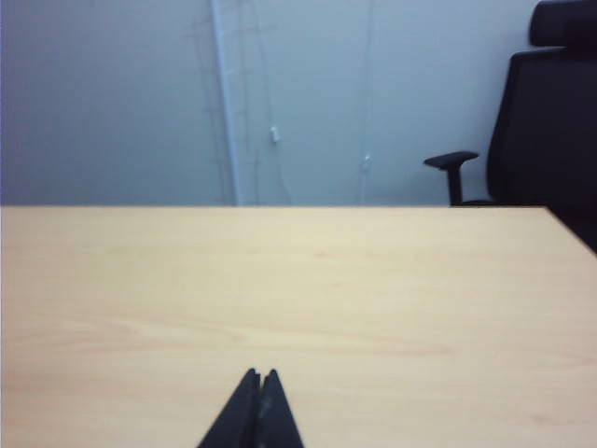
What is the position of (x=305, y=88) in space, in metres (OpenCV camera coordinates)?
(0.007, -0.568, 1.795)

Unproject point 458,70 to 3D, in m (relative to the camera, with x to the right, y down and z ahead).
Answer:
(0.627, -0.617, 1.729)

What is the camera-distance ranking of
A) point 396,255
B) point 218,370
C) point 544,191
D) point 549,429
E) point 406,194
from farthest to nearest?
point 406,194, point 544,191, point 396,255, point 218,370, point 549,429

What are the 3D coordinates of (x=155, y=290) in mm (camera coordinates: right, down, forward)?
(-181, 83, 518)

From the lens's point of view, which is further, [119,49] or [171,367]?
[119,49]

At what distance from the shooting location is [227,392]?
0.35m

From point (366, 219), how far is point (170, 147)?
146.3 centimetres

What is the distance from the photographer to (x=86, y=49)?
176.6cm

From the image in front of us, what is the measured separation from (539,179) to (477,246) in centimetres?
130.7

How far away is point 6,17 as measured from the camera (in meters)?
1.73

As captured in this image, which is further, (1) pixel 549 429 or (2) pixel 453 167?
(2) pixel 453 167

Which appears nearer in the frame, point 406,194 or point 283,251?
point 283,251

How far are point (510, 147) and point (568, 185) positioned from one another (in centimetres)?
26.9

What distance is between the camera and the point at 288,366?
0.38 m

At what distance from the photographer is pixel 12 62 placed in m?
1.80

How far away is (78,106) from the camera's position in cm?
187.1

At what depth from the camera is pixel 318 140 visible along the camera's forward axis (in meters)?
1.89

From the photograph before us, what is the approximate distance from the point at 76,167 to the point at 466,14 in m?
1.81

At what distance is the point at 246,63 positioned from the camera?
176.4cm

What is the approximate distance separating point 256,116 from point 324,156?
0.35m

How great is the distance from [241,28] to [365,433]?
1715mm

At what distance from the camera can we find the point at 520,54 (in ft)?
5.40

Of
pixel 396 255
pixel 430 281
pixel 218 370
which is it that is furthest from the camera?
pixel 396 255
